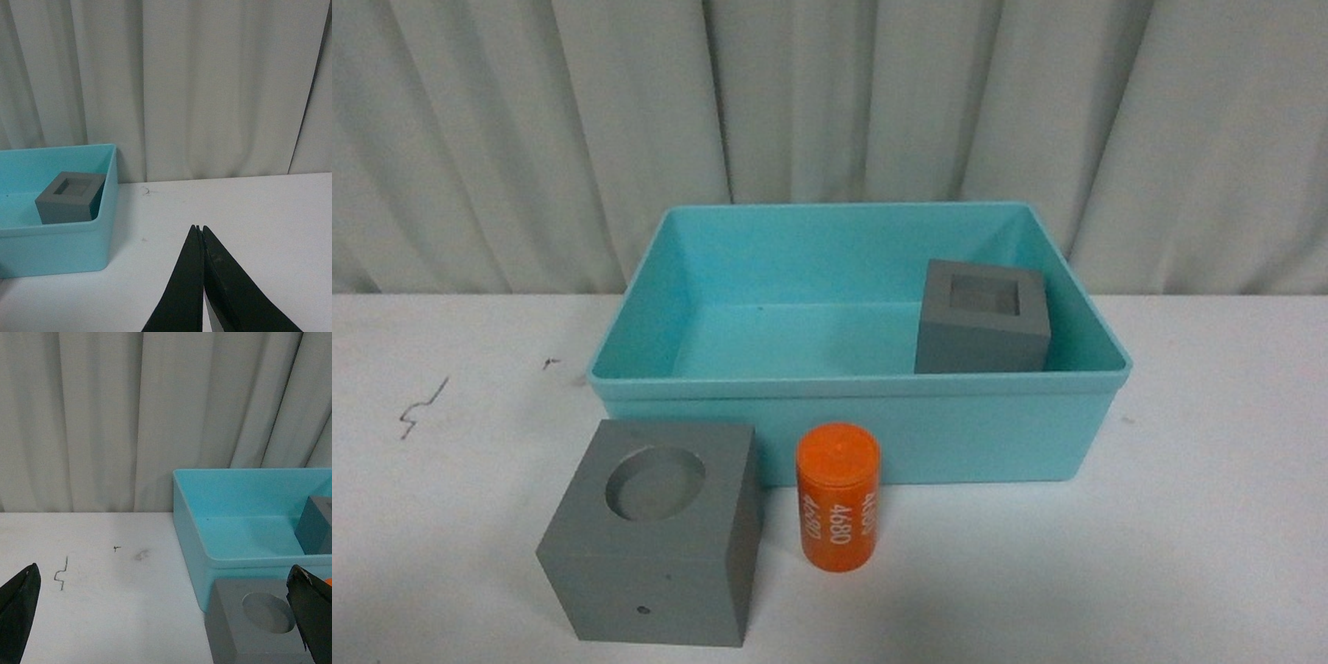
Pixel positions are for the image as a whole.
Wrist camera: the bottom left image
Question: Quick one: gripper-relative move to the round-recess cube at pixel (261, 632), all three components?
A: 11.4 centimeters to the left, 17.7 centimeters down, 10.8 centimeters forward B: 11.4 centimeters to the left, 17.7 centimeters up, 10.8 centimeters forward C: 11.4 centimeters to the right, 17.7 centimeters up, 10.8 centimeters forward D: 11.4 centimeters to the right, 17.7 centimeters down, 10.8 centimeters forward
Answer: D

